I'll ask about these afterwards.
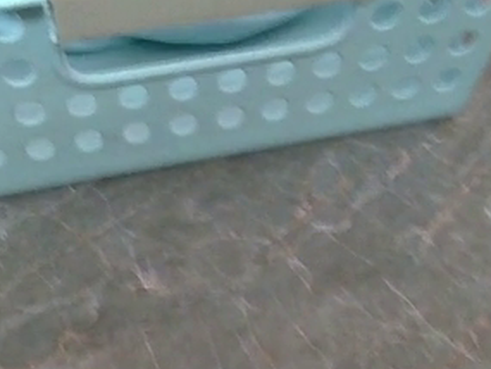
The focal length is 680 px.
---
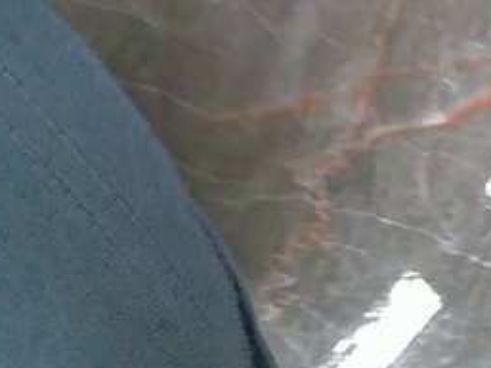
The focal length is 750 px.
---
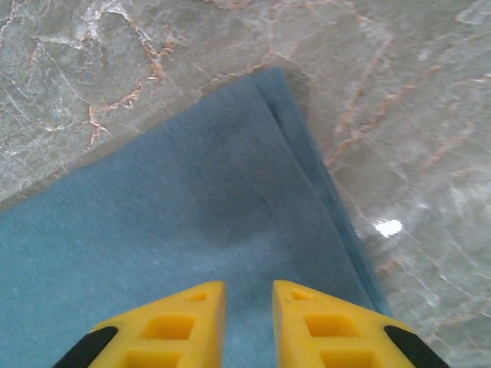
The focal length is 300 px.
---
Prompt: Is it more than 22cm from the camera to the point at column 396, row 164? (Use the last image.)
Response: no

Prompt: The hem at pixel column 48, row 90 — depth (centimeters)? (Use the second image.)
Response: 12.4

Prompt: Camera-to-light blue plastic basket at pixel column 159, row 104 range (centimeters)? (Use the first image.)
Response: 19.6

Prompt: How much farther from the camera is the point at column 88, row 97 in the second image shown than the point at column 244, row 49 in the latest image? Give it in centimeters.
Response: 2.3

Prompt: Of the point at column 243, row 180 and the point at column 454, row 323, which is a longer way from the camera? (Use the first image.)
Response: point at column 243, row 180

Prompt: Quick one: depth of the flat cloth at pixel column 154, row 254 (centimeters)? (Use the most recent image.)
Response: 12.2

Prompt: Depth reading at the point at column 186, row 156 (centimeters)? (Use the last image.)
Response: 11.1

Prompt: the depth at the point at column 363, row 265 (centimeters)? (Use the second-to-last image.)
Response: 13.5

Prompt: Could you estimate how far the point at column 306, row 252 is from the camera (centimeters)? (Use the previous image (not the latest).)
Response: 13.4

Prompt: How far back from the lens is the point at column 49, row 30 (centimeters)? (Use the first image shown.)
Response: 15.8

